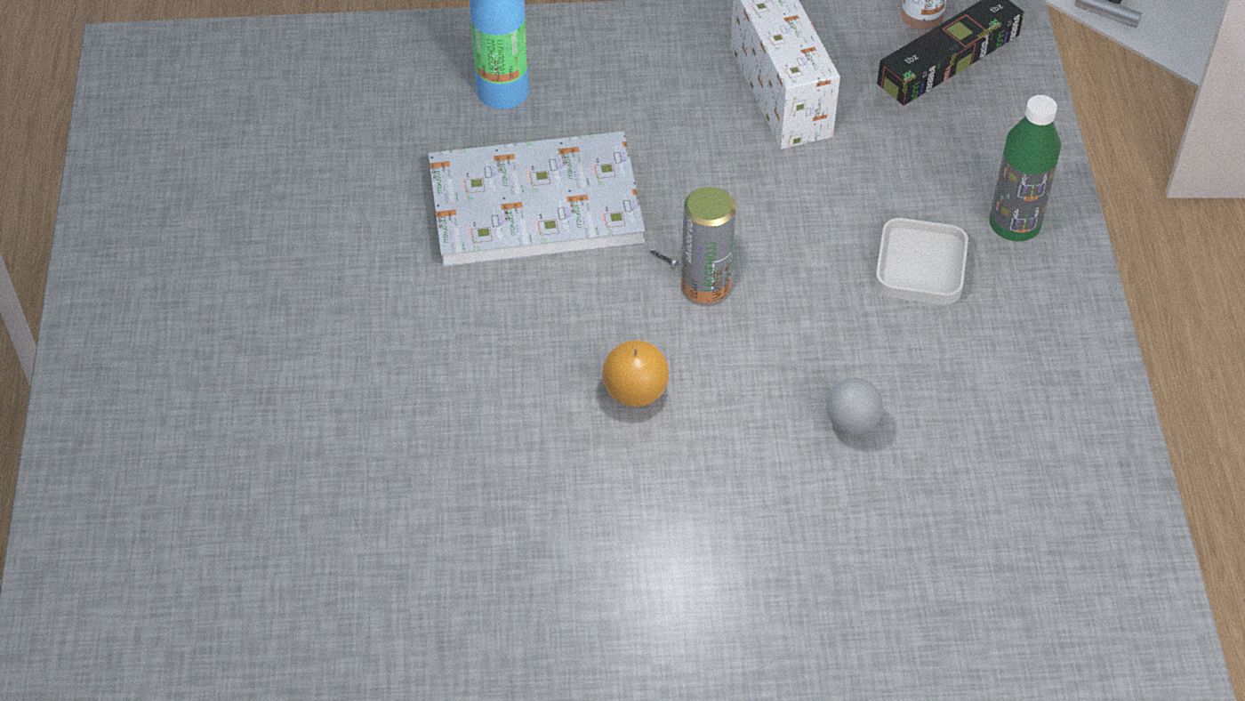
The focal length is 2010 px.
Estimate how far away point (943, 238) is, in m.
2.174
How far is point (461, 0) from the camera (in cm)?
344.8
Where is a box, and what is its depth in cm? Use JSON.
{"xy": [785, 68], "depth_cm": 220.0}
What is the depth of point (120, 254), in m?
2.167
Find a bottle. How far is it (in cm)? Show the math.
Position in the image: (1026, 173)
Opposite edges: (1001, 161), (1054, 174)
Size in the image = √((1054 - 1001)² + (174 - 161)²) = 55 px
Actual size ≈ 5.6 cm
Depth = focal length · actual size / size in the image = 2010 · 5.6 / 55 = 204.7 cm
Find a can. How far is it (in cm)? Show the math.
Position in the image: (708, 245)
Opposite edges: (682, 244), (732, 247)
Size in the image = √((732 - 682)² + (247 - 244)²) = 50 px
Actual size ≈ 5.2 cm
Depth = focal length · actual size / size in the image = 2010 · 5.2 / 50 = 209.0 cm
